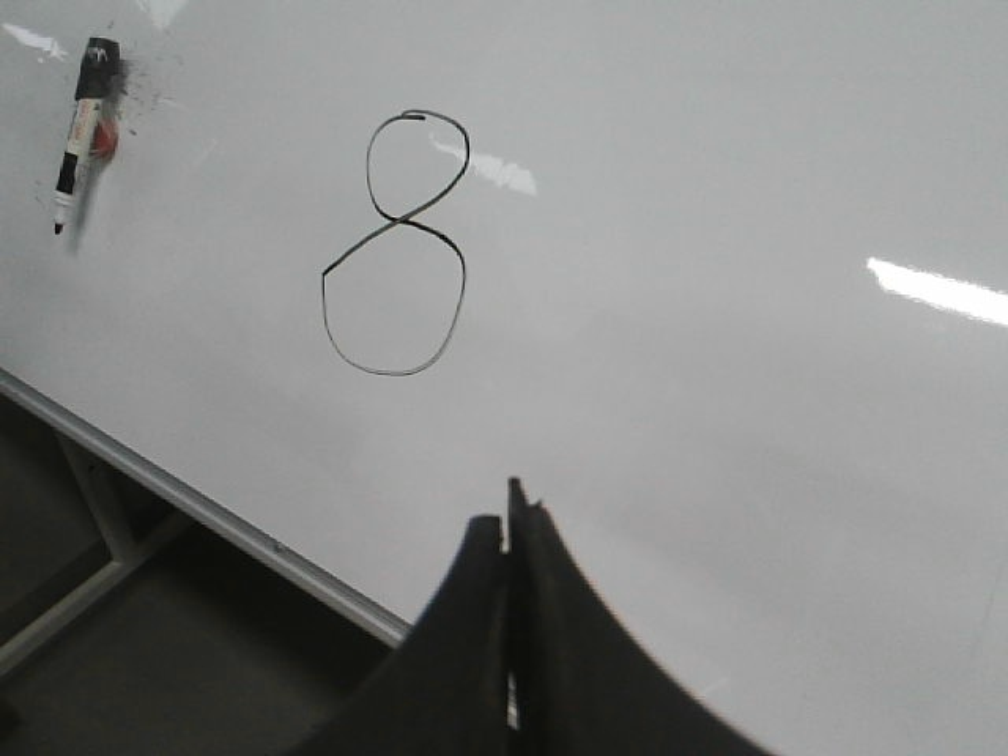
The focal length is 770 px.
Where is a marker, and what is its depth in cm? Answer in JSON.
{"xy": [100, 63], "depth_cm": 53.4}
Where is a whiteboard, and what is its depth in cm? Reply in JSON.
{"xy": [726, 213], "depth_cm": 36.6}
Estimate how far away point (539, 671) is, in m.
0.076
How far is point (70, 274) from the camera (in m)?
0.600
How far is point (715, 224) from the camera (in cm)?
36.9
